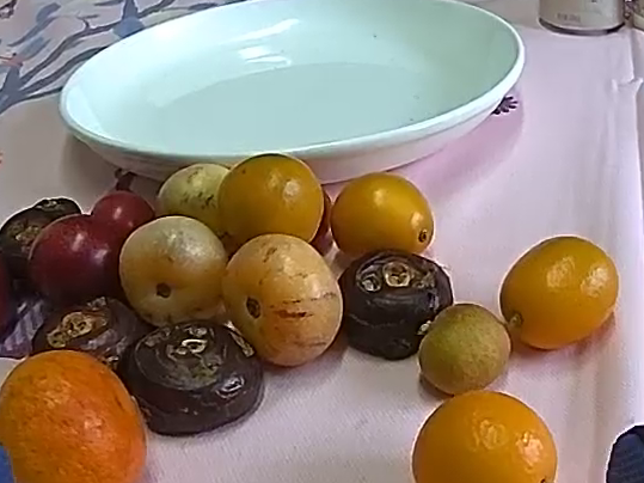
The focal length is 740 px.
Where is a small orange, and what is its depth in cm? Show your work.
Pixel: (558, 295)
Edge pixels: (533, 248), (586, 338)
Size in pixels = √((586 − 533)² + (338 − 248)²) = 104 px
True size ≈ 3.5 cm
Depth = focal length × true size / size in pixels = 740 × 3.5 / 104 = 24.9 cm
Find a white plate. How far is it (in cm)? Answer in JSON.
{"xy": [339, 79], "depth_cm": 44.5}
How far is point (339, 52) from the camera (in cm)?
48.2
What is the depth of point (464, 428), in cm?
17.8
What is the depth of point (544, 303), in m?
0.228
